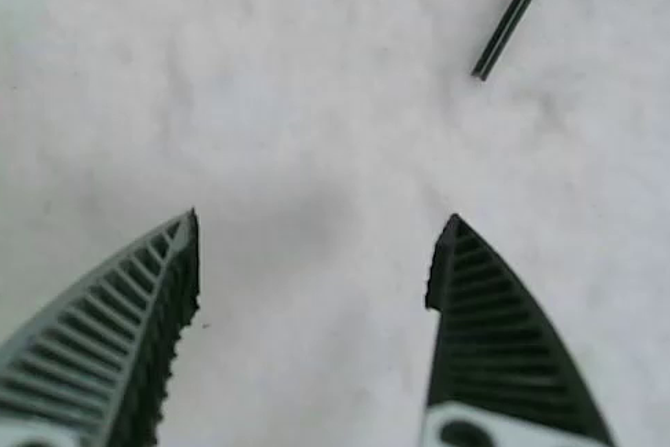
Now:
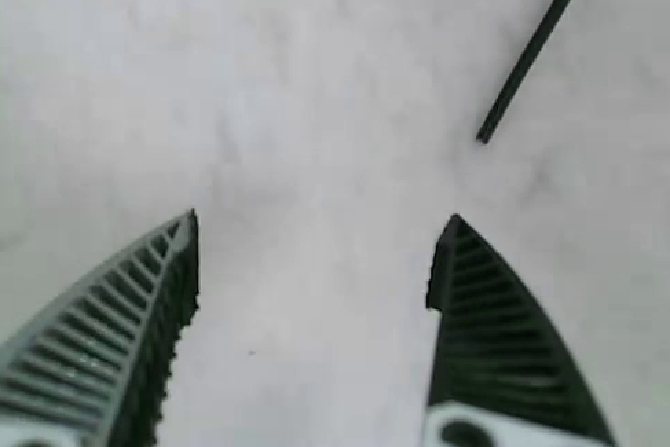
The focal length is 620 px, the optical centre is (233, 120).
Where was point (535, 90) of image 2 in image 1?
[542, 15]
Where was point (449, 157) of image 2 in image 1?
[441, 96]
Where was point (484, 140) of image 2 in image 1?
[482, 76]
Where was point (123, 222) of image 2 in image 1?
[69, 178]
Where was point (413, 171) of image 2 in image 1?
[400, 113]
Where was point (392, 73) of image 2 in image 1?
[376, 0]
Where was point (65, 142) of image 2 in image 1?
[2, 89]
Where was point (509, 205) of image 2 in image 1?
[511, 150]
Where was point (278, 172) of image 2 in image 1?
[245, 118]
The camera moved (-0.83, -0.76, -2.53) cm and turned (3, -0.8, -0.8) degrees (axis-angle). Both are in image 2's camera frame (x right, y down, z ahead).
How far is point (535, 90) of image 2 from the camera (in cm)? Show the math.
In image 1: (542, 15)
Lens distortion: small
Corrected for the turn = (542, 15) rotated by (-3, 0.8, 0.8) degrees = (552, 52)
Parallax in y = 52 - 90 = -38 px
Pixels from centre = 52 - 120 = -68 px
Depth = (focal length * move down - pixels from centre * move ahead) / parallax = (620 * (-0.76) - (-68) * (-2.53)) / (-38) = (-471.2 - 172.04) / (-38) = -643.24 / (-38) = 16.9 cm
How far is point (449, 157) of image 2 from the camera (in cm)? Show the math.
In image 1: (441, 96)
Lens distortion: small
Corrected for the turn = (441, 96) rotated by (-3, 0.8, 0.8) degrees = (451, 131)
Parallax in y = 131 - 157 = -26 px
Pixels from centre = 131 - 120 = 11 px
Depth = (focal length * move down - pixels from centre * move ahead) / parallax = (620 * (-0.76) - 11 * (-2.53)) / (-26) = (-471.2 - (-27.83)) / (-26) = -443.37 / (-26) = 17.1 cm
